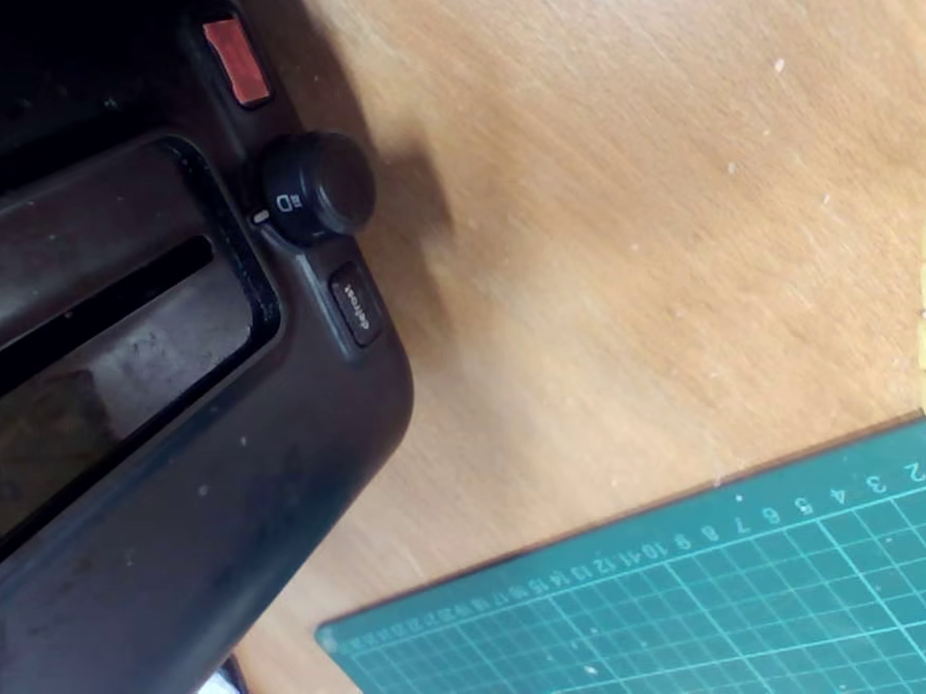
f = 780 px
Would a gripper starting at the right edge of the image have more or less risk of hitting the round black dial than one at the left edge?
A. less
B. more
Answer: A
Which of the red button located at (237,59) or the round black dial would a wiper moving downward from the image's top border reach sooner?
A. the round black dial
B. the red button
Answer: B
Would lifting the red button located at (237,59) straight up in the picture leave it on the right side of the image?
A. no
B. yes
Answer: A
